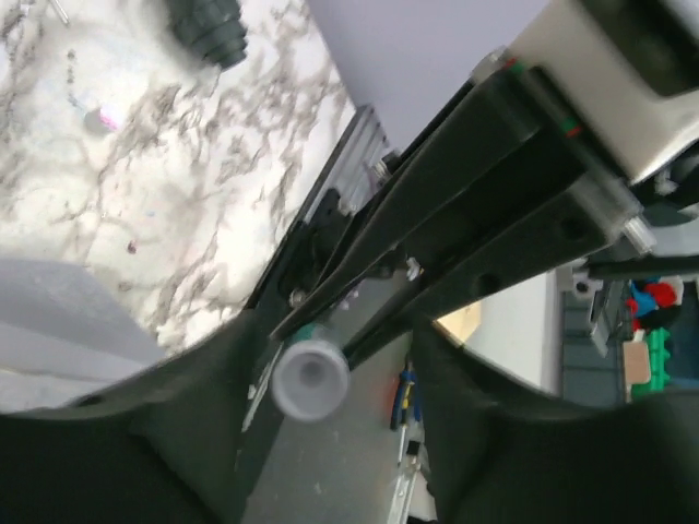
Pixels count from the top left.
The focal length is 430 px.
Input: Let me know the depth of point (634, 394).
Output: 2.102 m, roughly.
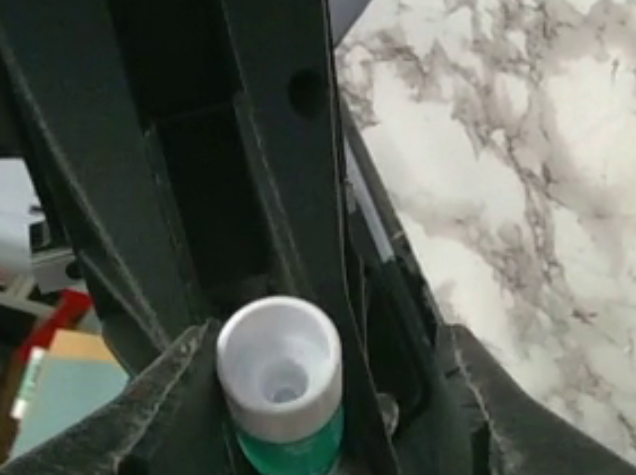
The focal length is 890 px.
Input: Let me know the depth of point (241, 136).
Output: 0.186 m, roughly.
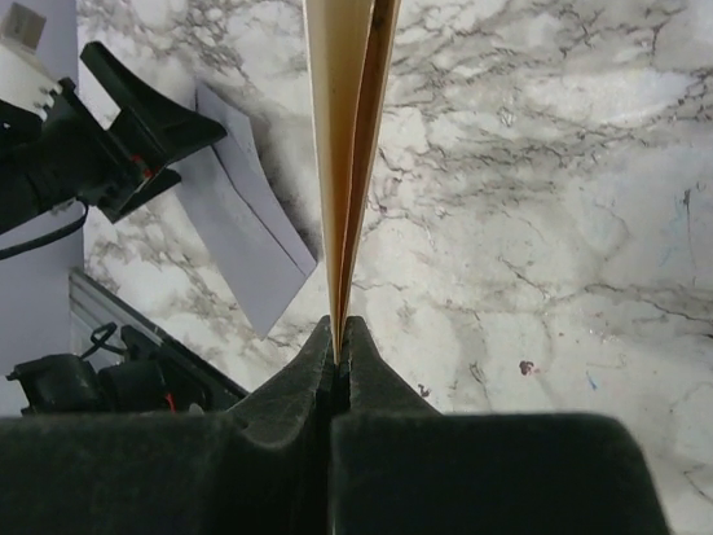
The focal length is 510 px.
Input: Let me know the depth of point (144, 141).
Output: 0.390 m, roughly.
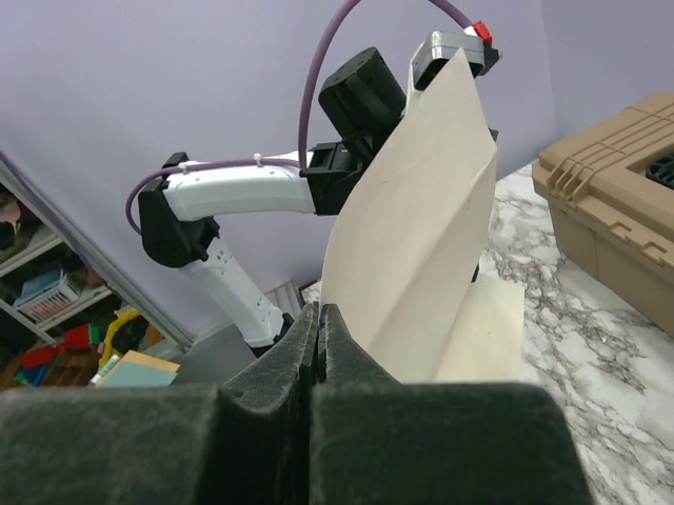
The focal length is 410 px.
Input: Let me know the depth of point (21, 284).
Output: 2.462 m, roughly.
